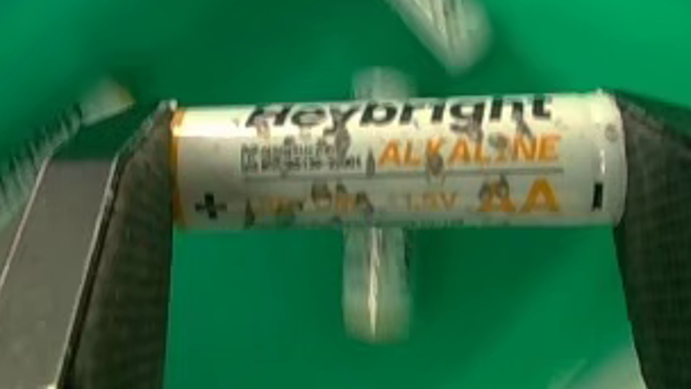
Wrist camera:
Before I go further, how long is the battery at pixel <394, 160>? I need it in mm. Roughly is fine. roughly 46 millimeters
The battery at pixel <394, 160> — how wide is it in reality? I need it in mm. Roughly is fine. roughly 13 millimeters
